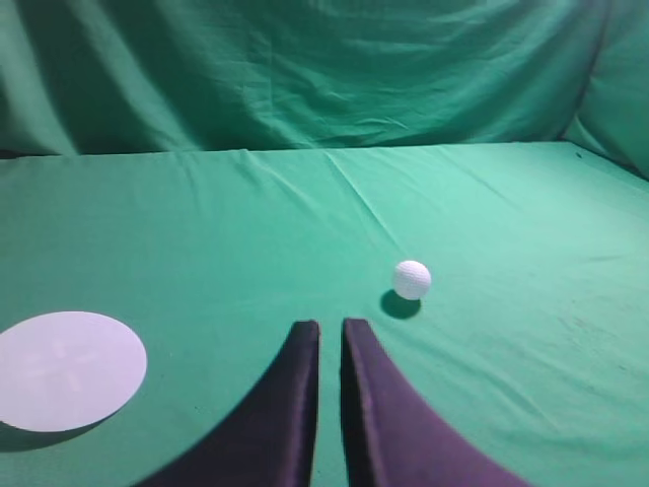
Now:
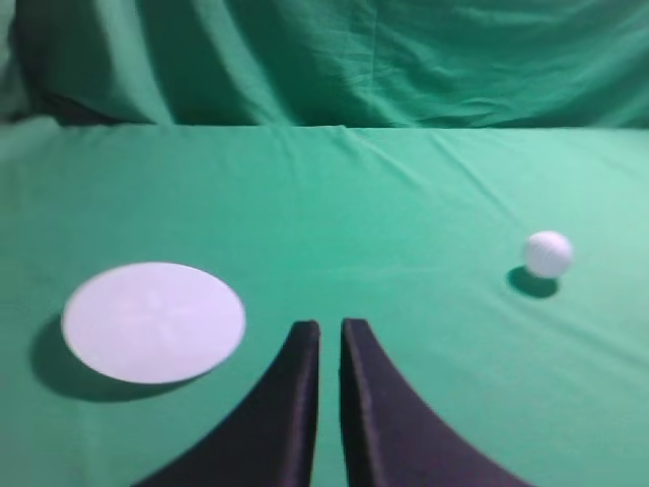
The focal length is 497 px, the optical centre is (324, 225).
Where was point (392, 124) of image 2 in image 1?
[294, 145]
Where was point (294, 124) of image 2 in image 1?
[199, 148]
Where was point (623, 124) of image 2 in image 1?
[494, 138]
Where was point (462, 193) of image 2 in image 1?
[351, 217]
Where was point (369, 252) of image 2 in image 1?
[264, 283]
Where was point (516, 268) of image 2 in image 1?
[388, 291]
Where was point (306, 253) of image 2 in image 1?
[207, 289]
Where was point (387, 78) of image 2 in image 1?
[286, 103]
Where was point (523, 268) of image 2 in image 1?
[393, 291]
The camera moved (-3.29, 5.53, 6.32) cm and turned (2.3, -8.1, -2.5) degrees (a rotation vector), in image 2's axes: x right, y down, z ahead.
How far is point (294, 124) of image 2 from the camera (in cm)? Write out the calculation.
Match in image 1: (199, 148)
Lens distortion: small
Without the rotation = (199, 148) rotated by (-2.3, 8.1, 2.5) degrees = (275, 166)
Disparity in y = 166 - 124 = 42 px
Pixels from centre = 166 - 225 = -59 px
Depth = (focal length * move down - pixels from centre * move ahead) / disparity = (497 * 5.53 - (-59) * 6.32) / 42 = (2748.41 - (-372.88)) / 42 = 3121.29 / 42 = 74.3 cm
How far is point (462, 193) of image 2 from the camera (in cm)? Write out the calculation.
Match in image 1: (351, 217)
Lens distortion: small
Without the rotation = (351, 217) rotated by (-2.3, 8.1, 2.5) degrees = (422, 240)
Disparity in y = 240 - 193 = 47 px
Pixels from centre = 240 - 225 = 15 px
Depth = (focal length * move down - pixels from centre * move ahead) / disparity = (497 * 5.53 - 15 * 6.32) / 47 = (2748.41 - 94.8) / 47 = 2653.61 / 47 = 56.5 cm
